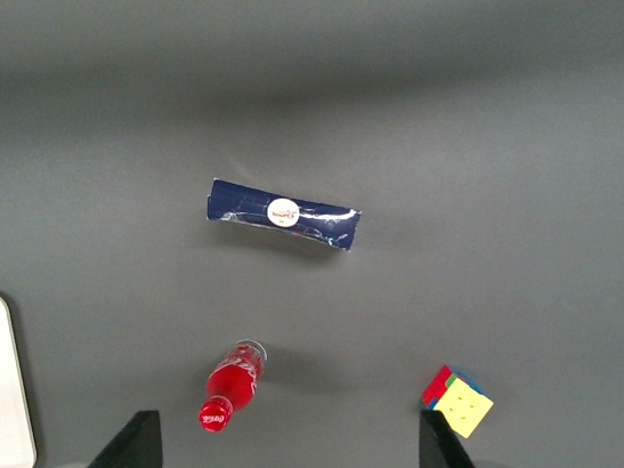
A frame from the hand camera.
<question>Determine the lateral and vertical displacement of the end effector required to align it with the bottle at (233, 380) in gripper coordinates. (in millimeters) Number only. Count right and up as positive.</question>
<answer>-77, -106</answer>
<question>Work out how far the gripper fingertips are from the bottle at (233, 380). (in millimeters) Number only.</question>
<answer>328</answer>
